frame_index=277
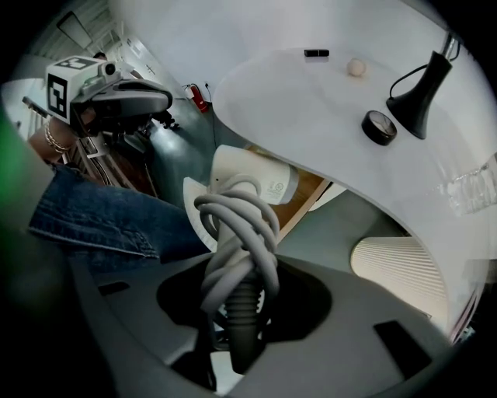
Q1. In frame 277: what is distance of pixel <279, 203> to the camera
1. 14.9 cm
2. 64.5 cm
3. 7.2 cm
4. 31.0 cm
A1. 1. 14.9 cm

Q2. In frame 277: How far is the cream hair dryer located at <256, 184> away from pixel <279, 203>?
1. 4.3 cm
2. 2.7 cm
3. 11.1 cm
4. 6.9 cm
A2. 1. 4.3 cm

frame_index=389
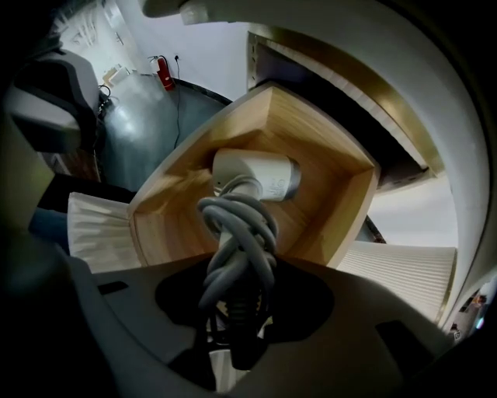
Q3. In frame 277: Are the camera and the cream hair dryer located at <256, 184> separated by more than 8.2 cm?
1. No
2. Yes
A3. 2. Yes

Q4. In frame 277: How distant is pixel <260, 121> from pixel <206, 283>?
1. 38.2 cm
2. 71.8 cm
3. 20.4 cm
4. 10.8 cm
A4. 3. 20.4 cm

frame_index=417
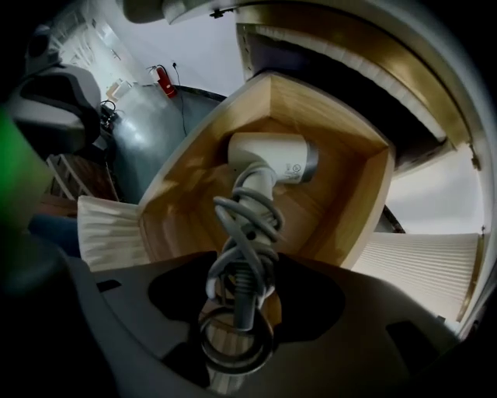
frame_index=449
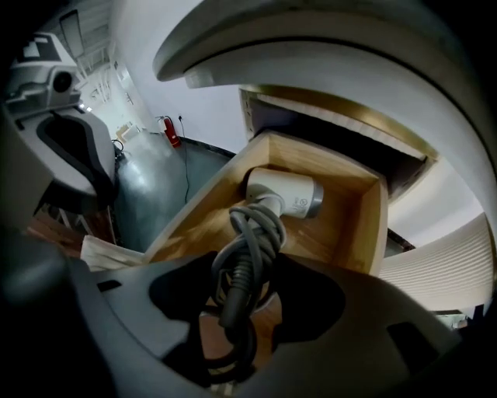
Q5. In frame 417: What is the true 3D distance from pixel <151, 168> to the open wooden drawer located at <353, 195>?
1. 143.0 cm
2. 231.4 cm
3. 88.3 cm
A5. 1. 143.0 cm

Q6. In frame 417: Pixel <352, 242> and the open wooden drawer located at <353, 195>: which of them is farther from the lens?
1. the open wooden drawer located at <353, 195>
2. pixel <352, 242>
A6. 1. the open wooden drawer located at <353, 195>

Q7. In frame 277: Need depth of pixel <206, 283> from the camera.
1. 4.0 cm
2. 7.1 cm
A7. 2. 7.1 cm

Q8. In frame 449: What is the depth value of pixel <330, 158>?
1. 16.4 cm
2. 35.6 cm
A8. 1. 16.4 cm

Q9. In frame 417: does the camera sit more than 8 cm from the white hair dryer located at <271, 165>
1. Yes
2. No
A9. 1. Yes

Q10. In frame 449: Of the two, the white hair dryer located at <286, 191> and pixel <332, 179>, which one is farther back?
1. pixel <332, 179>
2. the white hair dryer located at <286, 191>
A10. 1. pixel <332, 179>

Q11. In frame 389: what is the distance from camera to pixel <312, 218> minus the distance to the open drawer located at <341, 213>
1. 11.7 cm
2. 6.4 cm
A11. 2. 6.4 cm

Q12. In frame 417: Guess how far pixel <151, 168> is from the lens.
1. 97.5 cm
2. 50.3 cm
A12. 1. 97.5 cm

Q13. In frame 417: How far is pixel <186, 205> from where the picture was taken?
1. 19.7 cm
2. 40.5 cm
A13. 1. 19.7 cm

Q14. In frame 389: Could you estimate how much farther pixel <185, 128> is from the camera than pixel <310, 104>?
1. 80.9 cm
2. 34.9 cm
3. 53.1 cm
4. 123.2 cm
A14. 1. 80.9 cm

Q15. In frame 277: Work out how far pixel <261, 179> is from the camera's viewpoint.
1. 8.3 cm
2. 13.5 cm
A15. 2. 13.5 cm

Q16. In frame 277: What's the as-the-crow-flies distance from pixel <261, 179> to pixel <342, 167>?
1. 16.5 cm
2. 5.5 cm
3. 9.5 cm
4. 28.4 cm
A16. 3. 9.5 cm

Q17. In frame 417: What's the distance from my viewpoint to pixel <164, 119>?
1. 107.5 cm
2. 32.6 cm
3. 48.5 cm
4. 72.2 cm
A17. 1. 107.5 cm

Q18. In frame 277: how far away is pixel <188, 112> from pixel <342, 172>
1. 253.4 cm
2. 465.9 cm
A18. 1. 253.4 cm

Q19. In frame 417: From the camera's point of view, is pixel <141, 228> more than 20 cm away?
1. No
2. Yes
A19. 1. No

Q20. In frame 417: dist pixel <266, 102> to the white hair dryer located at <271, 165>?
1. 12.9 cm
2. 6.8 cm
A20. 1. 12.9 cm

